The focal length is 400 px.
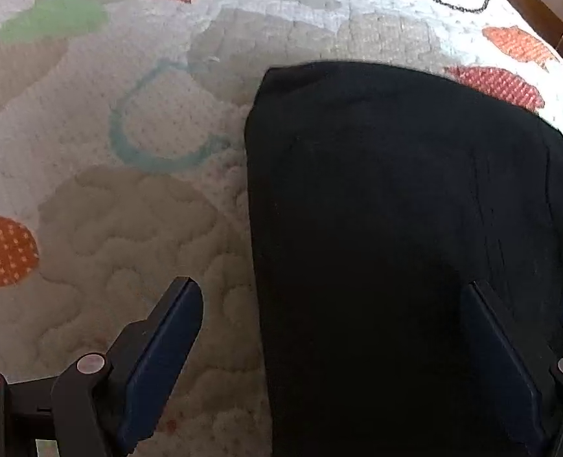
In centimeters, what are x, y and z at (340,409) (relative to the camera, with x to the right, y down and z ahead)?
(1.5, 5.0, 10.2)

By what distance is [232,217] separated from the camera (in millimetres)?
169

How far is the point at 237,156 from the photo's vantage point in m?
0.19

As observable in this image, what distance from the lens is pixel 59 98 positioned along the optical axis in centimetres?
19.4

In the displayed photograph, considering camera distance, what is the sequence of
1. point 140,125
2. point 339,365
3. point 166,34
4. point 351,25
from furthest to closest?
point 351,25
point 166,34
point 140,125
point 339,365

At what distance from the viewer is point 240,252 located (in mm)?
160

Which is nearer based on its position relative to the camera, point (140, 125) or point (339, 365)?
point (339, 365)

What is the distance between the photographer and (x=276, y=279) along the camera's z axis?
0.407 feet

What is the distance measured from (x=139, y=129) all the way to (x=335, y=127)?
4.03 inches

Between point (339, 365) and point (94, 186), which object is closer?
point (339, 365)

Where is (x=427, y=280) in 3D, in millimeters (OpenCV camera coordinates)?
(45, 17, 118)

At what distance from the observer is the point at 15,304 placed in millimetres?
128

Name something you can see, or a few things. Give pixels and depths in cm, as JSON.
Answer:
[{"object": "quilt", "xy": [76, 151], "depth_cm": 17.5}, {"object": "pants", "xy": [400, 229], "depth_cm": 12.5}]

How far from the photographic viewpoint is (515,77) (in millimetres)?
289

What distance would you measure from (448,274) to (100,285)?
4.88 inches

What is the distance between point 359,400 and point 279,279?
0.143 feet

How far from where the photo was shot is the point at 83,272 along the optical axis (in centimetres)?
14.3

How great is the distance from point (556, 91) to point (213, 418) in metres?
0.38
